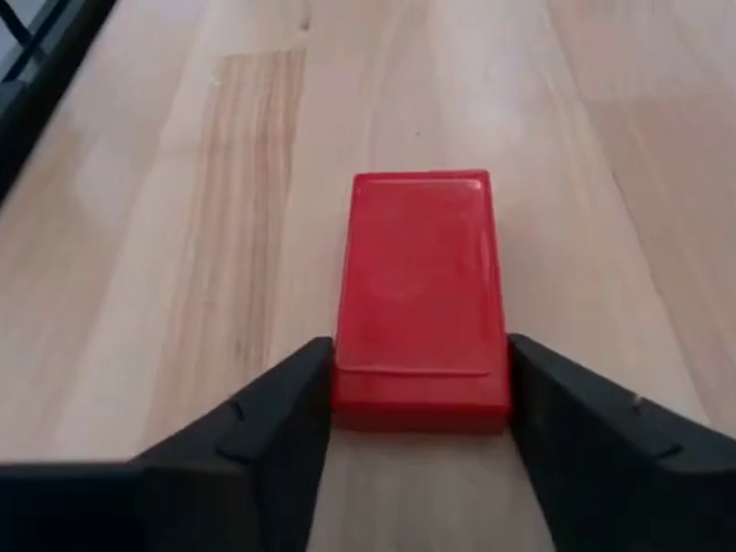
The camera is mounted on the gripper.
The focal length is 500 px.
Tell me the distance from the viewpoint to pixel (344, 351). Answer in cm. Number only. 9.6
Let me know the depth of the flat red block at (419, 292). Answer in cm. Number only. 10.1
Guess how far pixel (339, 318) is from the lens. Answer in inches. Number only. 3.9
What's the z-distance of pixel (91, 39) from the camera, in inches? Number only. 7.8
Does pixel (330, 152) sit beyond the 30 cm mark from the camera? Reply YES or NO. NO
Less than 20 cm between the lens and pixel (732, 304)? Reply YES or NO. YES
